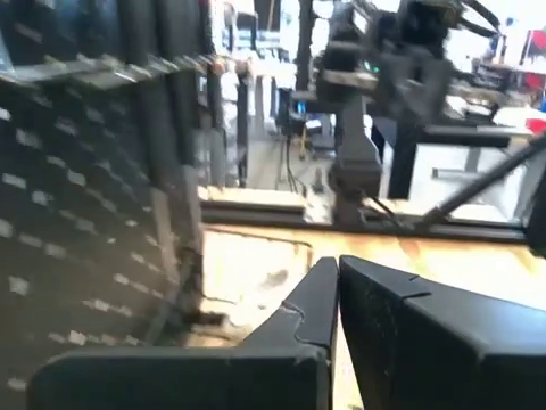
Operator: Estimate the real-world distance between the spot at x=127, y=257 and the spot at x=263, y=172.
A: 2666 mm
B: 889 mm
C: 1282 mm
D: 1849 mm
Robot: A: 2666 mm
Operator: Find the distance between the spot at x=348, y=205 and the spot at x=449, y=216.
A: 61 mm
B: 32 mm
C: 226 mm
D: 117 mm
Robot: C: 226 mm
Operator: Judging from the image, how far is the spot at x=435, y=57 from the spot at x=397, y=31?
A: 73 mm
B: 48 mm
Robot: B: 48 mm
Operator: What's the camera depth reading for the spot at x=449, y=216?
A: 724 mm
B: 3053 mm
C: 1487 mm
D: 353 mm
Robot: A: 724 mm
Operator: Distance of the spot at x=397, y=31 from the lens?
A: 354 mm
B: 575 mm
Robot: A: 354 mm
Operator: How far into the scene is the spot at x=127, y=257, counting from the camera?
A: 256 mm
B: 55 mm
C: 119 mm
Robot: A: 256 mm
